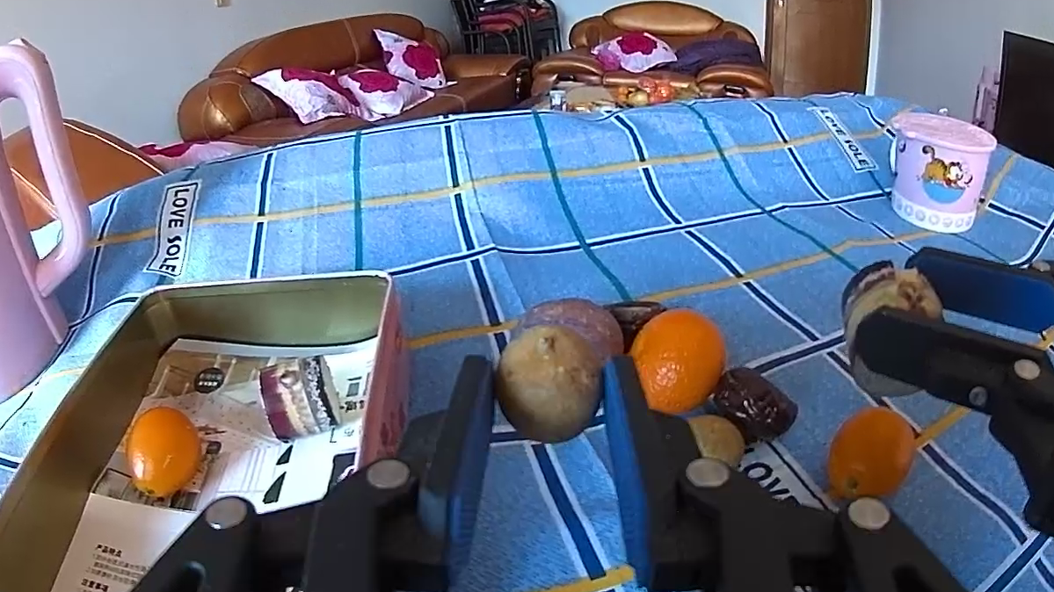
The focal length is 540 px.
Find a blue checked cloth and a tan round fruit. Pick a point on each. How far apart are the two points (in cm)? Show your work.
Blue checked cloth: at (730, 208), depth ≈ 41.1 cm
Tan round fruit: at (550, 371), depth ≈ 11.2 cm
Gap in the image plane ≈ 15.4 cm
Depth gap = 41.1 − 11.2 = 29.9 cm
Total distance = √(gap in the image plane² + depth gap²) = √(15.4² + 29.9²) = 33.6 cm
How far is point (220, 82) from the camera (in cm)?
201.8
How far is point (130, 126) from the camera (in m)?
1.782
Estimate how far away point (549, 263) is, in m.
0.342
